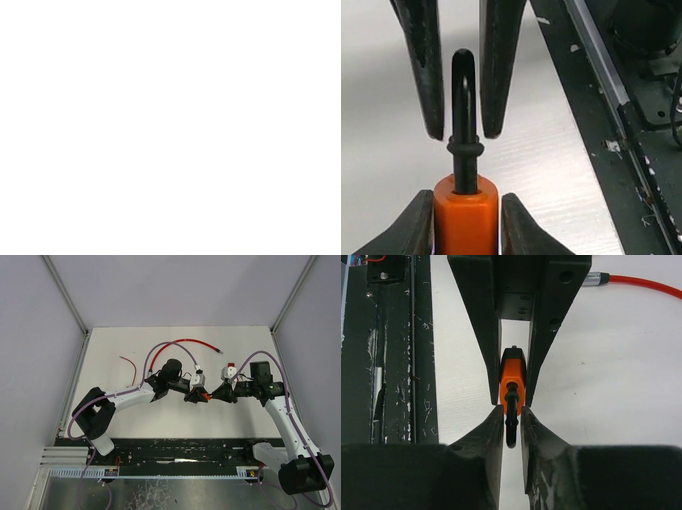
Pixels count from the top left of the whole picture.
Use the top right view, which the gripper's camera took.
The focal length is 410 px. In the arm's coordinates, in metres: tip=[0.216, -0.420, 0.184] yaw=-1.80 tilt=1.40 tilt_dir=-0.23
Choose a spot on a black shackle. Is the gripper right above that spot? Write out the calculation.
Black shackle: pixel (462, 101)
Going straight down, the gripper lands at: (466, 200)
Error right in the picture ≈ 0.000 m
Error up in the picture ≈ 0.011 m
Picture right, in the arm's axes = (cos(yaw), sin(yaw)) = (cos(-1.80), sin(-1.80)) = (-0.227, -0.974)
Picture up, in the arm's axes = (-sin(yaw), cos(yaw)) = (0.974, -0.227)
Move = error right × picture right + error up × picture up = 0.000 × (-0.227, -0.974) + 0.011 × (0.974, -0.227) = (0.011, -0.002) m
Target = tip + move = (0.216, -0.420) + (0.011, -0.002) = (0.227, -0.422) m
Length of the move = √(0.011² + (-0.002)²) = 0.011 m
Lined up (within 0.02 m)? 0.011 < 0.02, so yes
